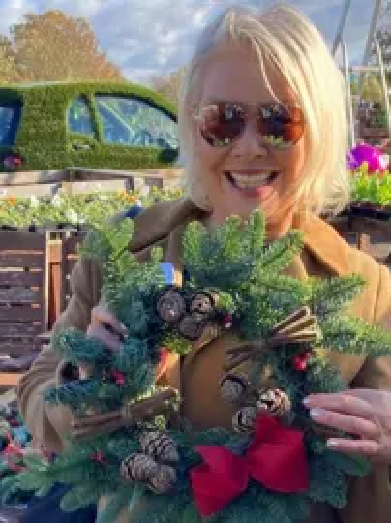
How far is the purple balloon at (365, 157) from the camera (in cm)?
773.0
